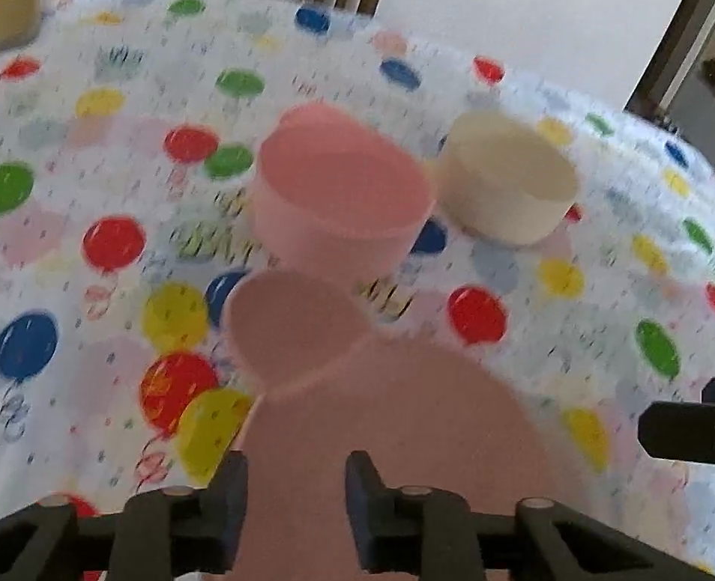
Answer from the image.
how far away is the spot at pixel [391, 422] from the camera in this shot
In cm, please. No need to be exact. 25 cm
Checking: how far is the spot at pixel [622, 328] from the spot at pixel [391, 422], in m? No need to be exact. 0.25 m
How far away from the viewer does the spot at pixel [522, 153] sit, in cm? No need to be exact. 44 cm
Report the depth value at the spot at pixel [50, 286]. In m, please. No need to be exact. 0.29 m
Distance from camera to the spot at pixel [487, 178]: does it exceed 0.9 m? No
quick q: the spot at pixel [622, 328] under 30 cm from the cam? No
